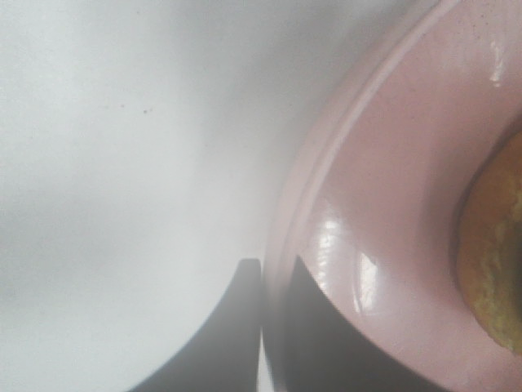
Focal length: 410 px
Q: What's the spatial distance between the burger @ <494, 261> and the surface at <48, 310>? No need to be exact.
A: 14 centimeters
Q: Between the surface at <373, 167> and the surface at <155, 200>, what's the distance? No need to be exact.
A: 7 centimeters
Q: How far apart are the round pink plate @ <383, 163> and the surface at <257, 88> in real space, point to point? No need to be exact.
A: 5 centimeters
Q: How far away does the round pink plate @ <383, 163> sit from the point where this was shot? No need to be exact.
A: 13 centimeters
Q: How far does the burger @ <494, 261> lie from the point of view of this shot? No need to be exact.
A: 13 centimeters
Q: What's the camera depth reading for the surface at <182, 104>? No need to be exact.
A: 12 centimeters
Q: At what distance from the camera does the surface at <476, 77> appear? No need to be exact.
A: 13 centimeters
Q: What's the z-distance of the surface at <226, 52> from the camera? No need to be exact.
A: 12 centimeters
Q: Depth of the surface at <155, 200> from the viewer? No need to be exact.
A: 12 centimeters
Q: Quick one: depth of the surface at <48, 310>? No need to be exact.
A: 12 centimeters
